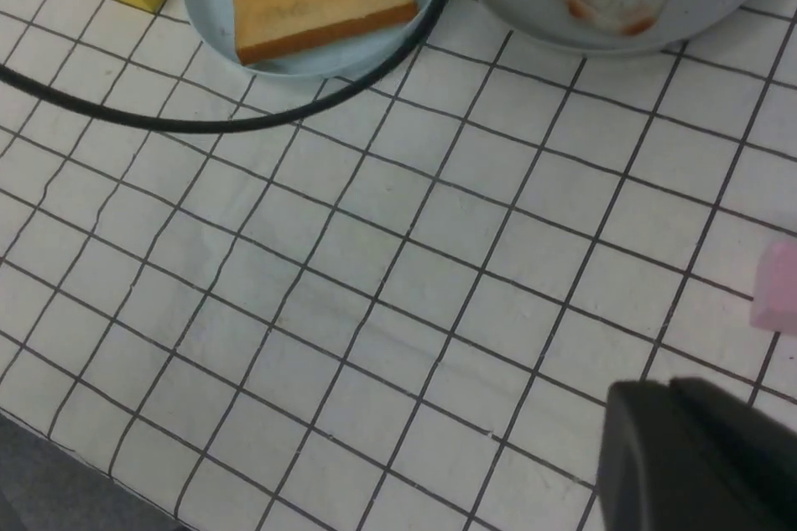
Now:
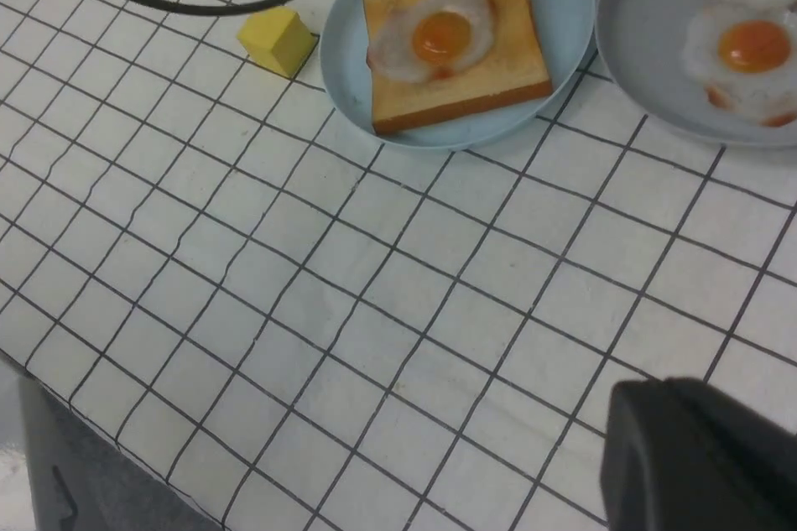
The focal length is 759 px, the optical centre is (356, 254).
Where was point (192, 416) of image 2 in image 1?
[70, 370]
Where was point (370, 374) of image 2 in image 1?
[252, 310]
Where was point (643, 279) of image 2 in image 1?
[513, 193]
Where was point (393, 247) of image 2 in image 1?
[269, 181]
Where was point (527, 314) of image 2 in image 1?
[405, 237]
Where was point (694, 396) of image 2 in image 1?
on the gripper
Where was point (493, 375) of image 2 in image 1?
[374, 300]
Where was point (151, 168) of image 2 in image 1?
[11, 115]
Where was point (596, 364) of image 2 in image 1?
[472, 279]
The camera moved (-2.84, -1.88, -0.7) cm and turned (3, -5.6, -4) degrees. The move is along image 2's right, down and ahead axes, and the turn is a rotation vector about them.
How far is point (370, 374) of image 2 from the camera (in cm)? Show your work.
Match in image 1: (252, 310)
Lens distortion: small
Corrected for the turn = (252, 310) rotated by (-3, 5.6, 4) degrees = (321, 345)
Shift in x = 321 - 370 = -49 px
Pixels from centre = 321 - 356 = -35 px
Depth = (focal length * move right - pixels from centre * move ahead) / shift = (759 * (-2.84) - (-35) * (-0.7)) / (-49) = (-2155.56 - 24.5) / (-49) = -2180.06 / (-49) = 44.5 cm
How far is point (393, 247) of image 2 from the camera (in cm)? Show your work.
Match in image 1: (269, 181)
Lens distortion: small
Corrected for the turn = (269, 181) rotated by (-3, 5.6, 4) degrees = (348, 218)
Shift in x = 348 - 393 = -45 px
Pixels from centre = 348 - 356 = -8 px
Depth = (focal length * move right - pixels from centre * move ahead) / shift = (759 * (-2.84) - (-8) * (-0.7)) / (-45) = (-2155.56 - 5.6) / (-45) = -2161.16 / (-45) = 48.0 cm
